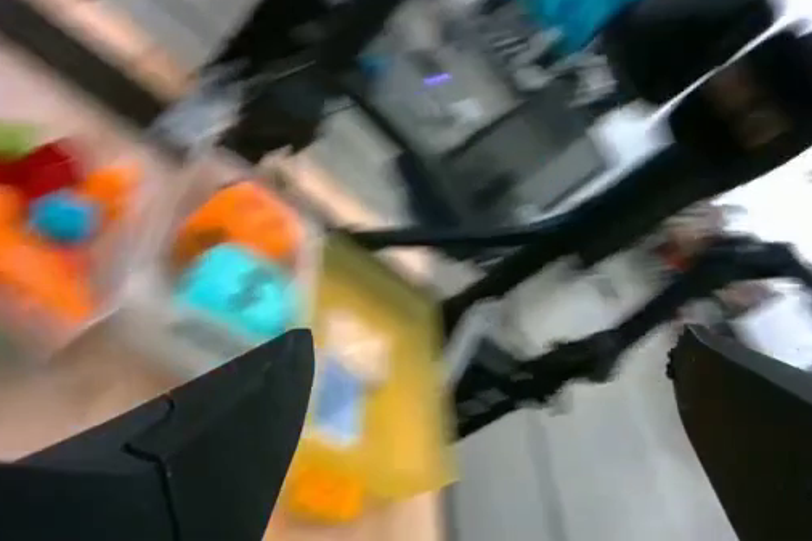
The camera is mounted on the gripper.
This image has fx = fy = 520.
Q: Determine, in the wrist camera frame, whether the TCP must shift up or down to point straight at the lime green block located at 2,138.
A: up
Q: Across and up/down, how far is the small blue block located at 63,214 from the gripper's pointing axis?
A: left by 292 mm, down by 45 mm
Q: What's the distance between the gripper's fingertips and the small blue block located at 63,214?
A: roughly 400 mm
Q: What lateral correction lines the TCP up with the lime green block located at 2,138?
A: left by 318 mm
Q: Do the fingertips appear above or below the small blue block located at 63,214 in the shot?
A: below
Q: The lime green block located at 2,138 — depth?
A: roughly 357 mm
